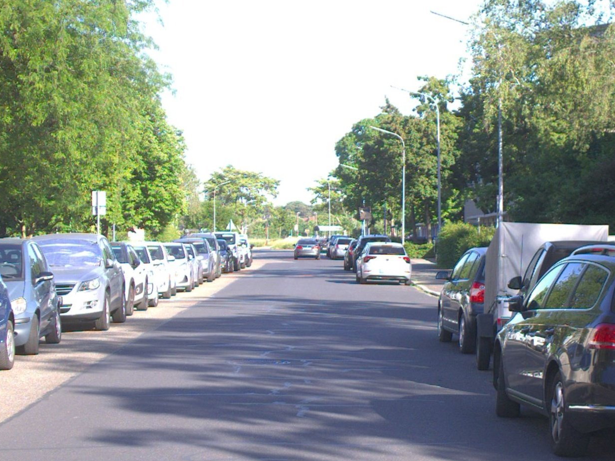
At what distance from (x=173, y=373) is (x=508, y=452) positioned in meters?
7.17

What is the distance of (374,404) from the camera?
51.3 ft

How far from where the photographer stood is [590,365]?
11.6 metres

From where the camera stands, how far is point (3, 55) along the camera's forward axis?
189ft

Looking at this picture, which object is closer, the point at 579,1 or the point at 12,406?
the point at 12,406

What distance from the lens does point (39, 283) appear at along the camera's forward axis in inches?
901

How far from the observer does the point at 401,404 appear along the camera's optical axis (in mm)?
15777

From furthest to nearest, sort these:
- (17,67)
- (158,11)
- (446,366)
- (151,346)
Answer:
(17,67) > (158,11) > (151,346) > (446,366)

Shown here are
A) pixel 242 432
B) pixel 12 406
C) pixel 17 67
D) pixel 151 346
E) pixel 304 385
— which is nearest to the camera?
pixel 242 432

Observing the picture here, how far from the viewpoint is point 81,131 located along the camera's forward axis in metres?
54.1

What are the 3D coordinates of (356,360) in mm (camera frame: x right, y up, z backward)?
(593, -1581, -20784)

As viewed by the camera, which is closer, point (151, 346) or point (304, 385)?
point (304, 385)

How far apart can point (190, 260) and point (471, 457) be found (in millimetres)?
35574

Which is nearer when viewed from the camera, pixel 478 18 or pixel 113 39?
pixel 113 39

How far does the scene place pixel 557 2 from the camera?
200ft

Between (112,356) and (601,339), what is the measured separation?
37.0 feet

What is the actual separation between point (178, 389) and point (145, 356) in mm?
4896

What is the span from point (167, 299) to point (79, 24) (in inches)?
610

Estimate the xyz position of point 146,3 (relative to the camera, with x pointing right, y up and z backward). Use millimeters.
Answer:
(-5338, 7492, -56529)

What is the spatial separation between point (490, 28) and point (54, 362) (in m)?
35.8

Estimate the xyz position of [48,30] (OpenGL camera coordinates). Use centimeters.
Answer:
(-800, 615, -5258)

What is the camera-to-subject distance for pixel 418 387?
17.4 metres

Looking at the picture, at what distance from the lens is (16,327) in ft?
64.5
